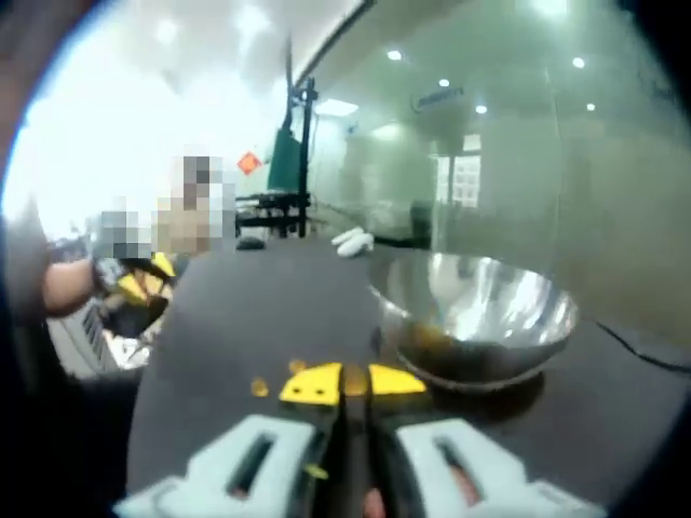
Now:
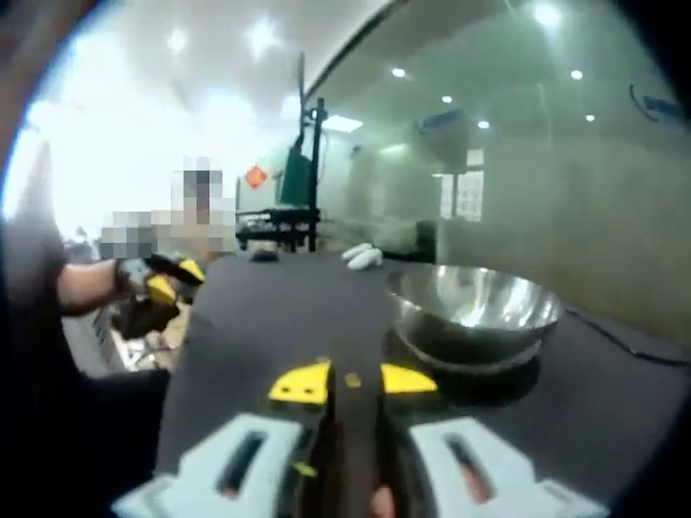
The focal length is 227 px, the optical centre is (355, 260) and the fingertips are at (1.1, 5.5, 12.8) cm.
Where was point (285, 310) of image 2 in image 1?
[267, 305]
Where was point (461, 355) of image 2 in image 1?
[460, 372]
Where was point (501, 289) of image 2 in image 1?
[506, 283]
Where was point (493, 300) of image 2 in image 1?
[497, 295]
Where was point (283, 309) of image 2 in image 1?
[265, 304]
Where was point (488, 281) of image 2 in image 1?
[491, 272]
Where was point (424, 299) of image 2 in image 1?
[415, 293]
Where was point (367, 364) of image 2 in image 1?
[355, 364]
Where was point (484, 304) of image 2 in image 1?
[486, 300]
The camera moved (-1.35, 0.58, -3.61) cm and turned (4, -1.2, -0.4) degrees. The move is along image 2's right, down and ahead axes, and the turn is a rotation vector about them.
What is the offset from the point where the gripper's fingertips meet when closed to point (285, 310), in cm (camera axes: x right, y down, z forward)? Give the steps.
In image 1: (267, 305)
Lens distortion: too large to triangulate
Estimated depth ≈ 35.7 cm
Right of the camera ≈ -11.5 cm
Down from the camera ≈ 8.2 cm
Offset = (right, down, depth) - fingertips = (-11.5, 8.2, 35.7) - (1.1, 5.5, 12.8) = (-12.6, 2.7, 22.9) cm
If I closed now, would that point be between the fingertips? no
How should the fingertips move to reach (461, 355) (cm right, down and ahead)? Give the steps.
In image 1: (460, 372)
Lens distortion: large, but it has little effect on this depth
With the camera's turn undone = (460, 372) rotated by (-4, 1.2, 0.4) degrees = (469, 395)
Disparity in y = 395 - 355 = 40 px
Pixels from centre = 395 - 260 = 135 px
Depth = (focal length · move down - pixels from centre · move ahead) / disparity = (227 · 0.58 - 135 · (-3.61)) / 40 = (131.66 - (-487.35)) / 40 = 619.01 / 40 = 15.5 cm
Right of the camera ≈ 8.4 cm
Down from the camera ≈ 7.5 cm
Offset = (right, down, depth) - fingertips = (8.4, 7.5, 15.5) - (1.1, 5.5, 12.8) = (7.3, 2.0, 2.7) cm
If I closed now, would that point be between the fingertips? no
